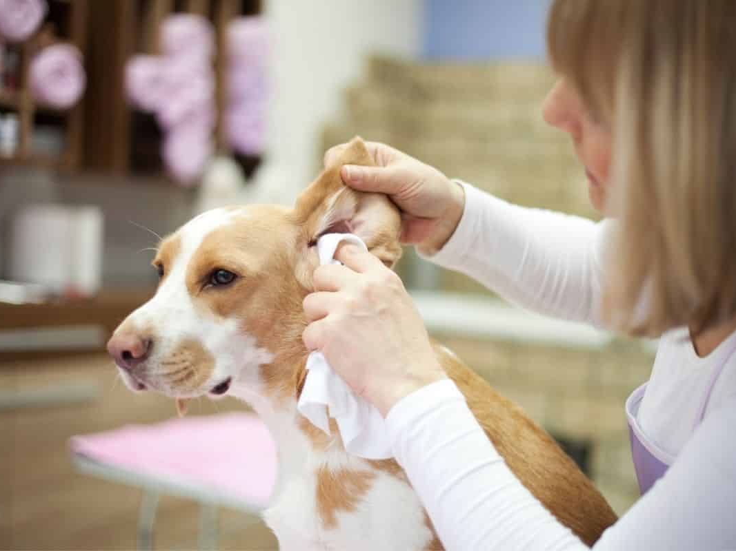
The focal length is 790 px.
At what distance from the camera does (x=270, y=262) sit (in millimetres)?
831

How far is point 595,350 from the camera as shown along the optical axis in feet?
11.7

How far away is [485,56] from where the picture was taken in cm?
485

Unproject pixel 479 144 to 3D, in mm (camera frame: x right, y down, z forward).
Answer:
(669, -792, 4778)

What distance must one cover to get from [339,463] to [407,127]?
4.31 metres

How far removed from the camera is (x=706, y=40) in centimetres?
55

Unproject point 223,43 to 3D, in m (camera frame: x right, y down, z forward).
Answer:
(-0.62, -1.00, 3.39)

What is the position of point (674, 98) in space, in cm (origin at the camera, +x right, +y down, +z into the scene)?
(21, -12, 56)

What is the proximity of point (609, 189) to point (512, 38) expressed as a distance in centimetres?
442

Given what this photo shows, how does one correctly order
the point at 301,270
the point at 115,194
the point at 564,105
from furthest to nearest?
the point at 115,194 > the point at 301,270 > the point at 564,105

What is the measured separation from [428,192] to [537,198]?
373cm

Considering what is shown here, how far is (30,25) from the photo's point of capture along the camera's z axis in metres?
2.53

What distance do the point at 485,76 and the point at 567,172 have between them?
2.69 feet

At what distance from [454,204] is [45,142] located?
2216 mm

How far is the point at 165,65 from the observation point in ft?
10.0

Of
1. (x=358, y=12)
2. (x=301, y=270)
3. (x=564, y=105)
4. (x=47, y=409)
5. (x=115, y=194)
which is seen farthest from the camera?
(x=358, y=12)

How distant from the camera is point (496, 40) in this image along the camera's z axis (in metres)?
4.81

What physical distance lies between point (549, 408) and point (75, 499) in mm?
2235

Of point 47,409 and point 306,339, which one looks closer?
point 306,339

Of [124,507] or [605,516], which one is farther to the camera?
[124,507]

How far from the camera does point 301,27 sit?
429cm

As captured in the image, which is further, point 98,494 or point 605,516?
point 98,494

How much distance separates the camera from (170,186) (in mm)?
3457
